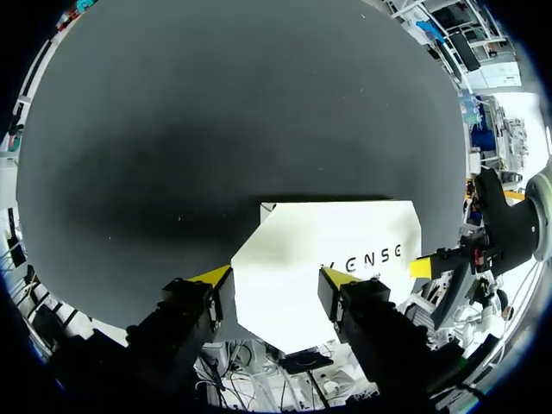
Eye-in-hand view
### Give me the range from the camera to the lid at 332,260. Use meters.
0.157 metres

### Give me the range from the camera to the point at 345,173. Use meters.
0.204 metres

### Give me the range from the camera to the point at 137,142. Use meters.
0.138 metres

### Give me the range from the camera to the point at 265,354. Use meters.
0.855 metres

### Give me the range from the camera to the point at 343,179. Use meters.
0.204 metres

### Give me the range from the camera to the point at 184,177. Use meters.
0.158 metres

